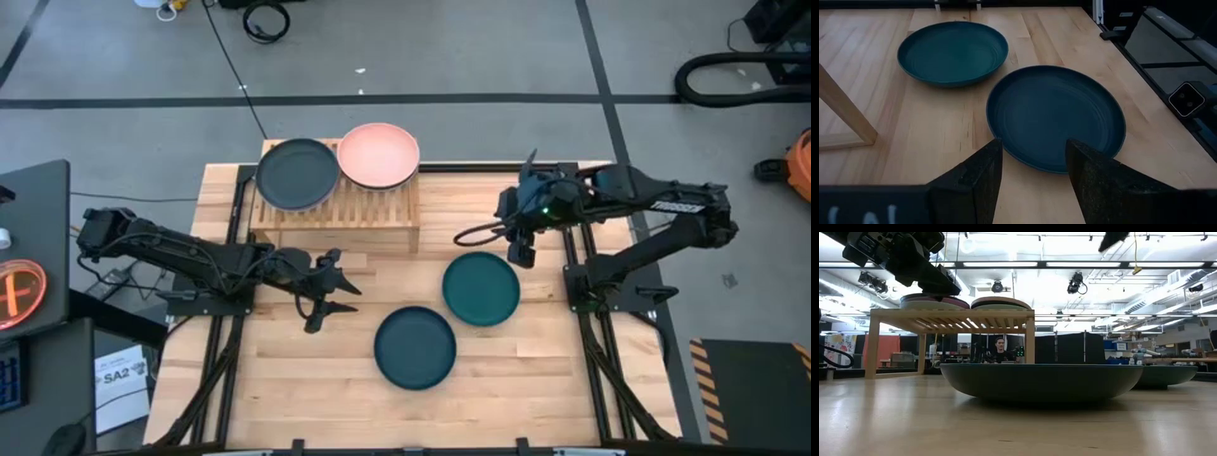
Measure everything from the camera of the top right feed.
<question>The dark teal plate at <1054, 115> sits on which side of the fingers, left or right?</question>
<answer>Right, I think.</answer>
<question>How far must the end effector move forward until its tips are level with the dark teal plate at <1054, 115>?</question>
<answer>Around 19.6 cm to go.</answer>
